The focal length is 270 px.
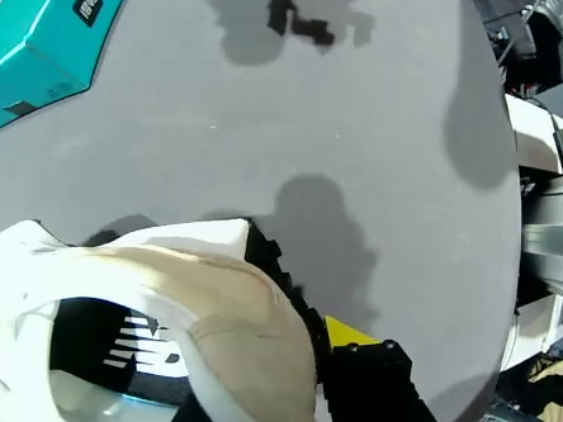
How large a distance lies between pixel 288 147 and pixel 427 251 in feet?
0.643

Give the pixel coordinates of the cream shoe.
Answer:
(173, 323)

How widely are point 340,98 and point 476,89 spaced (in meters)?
0.215

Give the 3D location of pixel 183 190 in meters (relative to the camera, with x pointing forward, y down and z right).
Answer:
(0.271, -0.022, -0.105)

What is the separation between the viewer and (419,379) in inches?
10.54

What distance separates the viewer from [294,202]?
273 mm

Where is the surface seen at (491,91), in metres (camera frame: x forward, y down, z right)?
(0.281, -0.186, 0.305)

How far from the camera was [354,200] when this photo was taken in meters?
0.274

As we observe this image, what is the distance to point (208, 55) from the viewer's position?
276mm

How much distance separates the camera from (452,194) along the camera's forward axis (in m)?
0.275

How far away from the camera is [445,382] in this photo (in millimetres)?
267

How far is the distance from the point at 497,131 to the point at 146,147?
1.509 feet

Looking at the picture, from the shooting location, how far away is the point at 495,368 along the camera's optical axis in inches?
10.54

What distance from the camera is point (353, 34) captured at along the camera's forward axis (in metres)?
0.279

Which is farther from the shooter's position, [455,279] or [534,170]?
[534,170]

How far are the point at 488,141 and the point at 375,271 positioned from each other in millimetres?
244

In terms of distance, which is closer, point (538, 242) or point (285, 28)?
point (285, 28)

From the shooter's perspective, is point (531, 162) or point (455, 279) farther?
point (531, 162)
